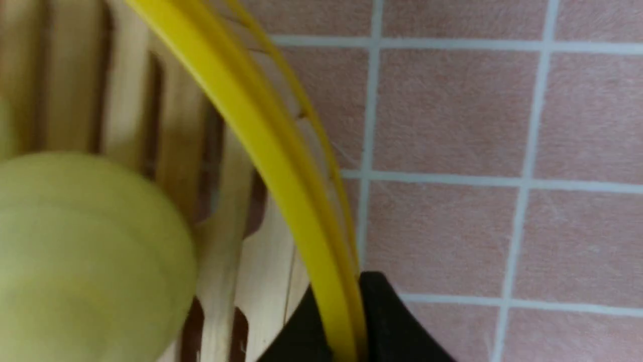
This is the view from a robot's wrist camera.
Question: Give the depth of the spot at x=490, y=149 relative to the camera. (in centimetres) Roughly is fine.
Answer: 14 centimetres

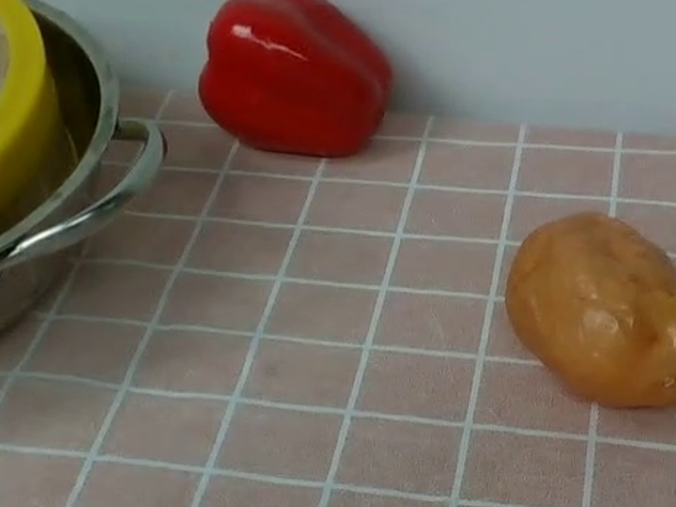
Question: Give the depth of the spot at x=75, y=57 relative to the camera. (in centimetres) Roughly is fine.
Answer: 63 centimetres

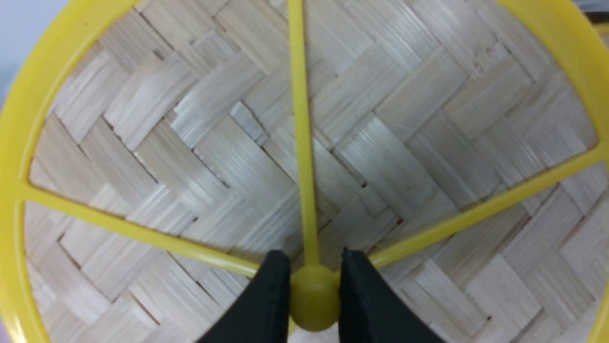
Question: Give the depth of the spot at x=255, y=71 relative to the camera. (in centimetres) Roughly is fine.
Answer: 12 centimetres

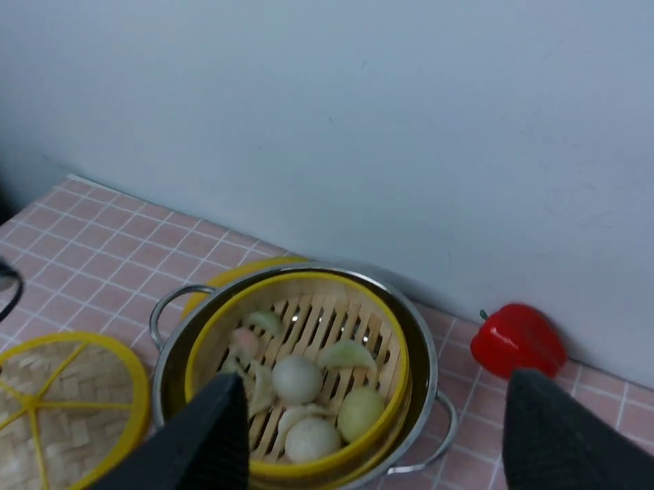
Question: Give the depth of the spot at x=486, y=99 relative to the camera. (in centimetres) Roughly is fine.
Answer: 50 centimetres

